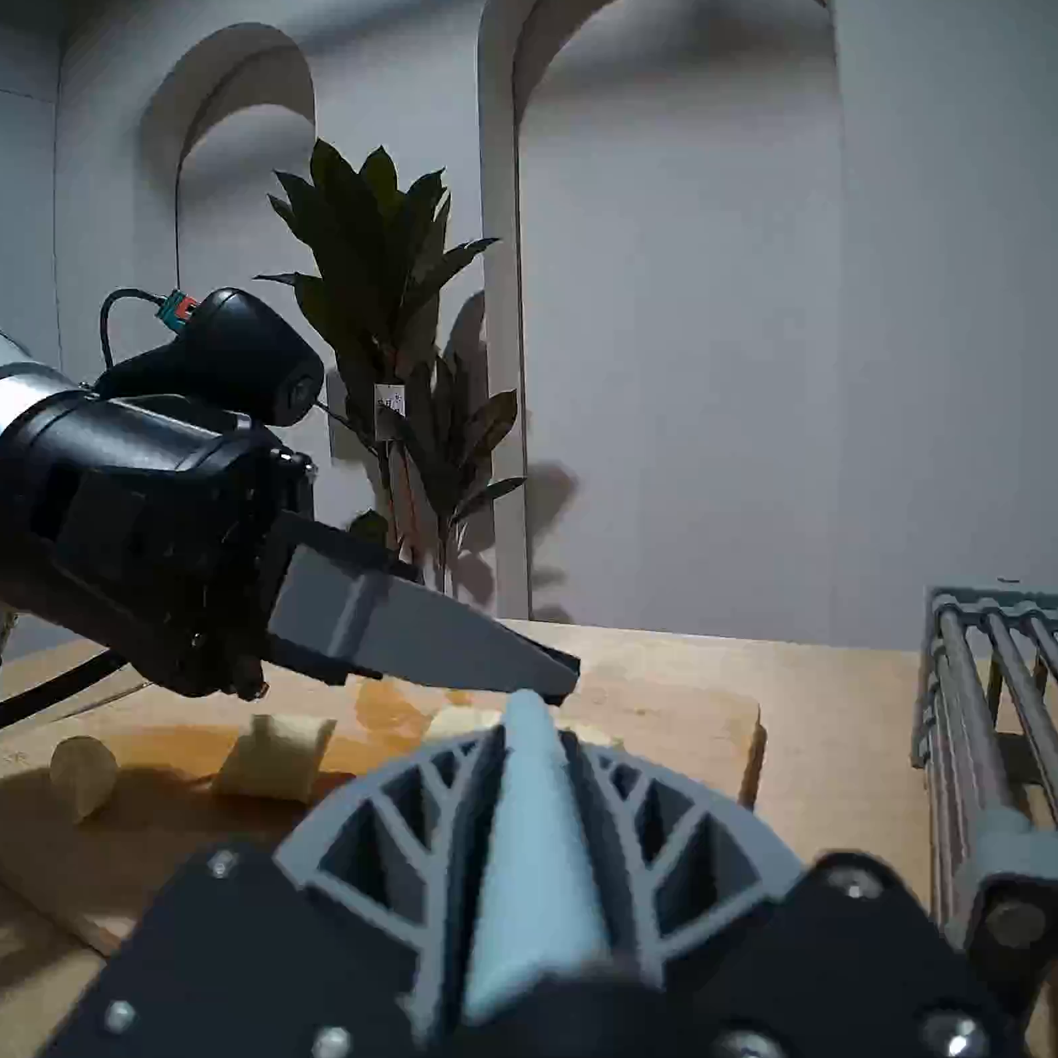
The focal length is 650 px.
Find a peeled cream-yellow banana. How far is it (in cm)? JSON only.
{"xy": [273, 756], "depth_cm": 25.7}
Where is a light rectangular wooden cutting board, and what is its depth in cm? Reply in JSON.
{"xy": [0, 816], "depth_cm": 24.2}
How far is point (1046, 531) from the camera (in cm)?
114.8
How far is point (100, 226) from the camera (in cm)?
197.0
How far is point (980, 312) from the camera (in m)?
1.126
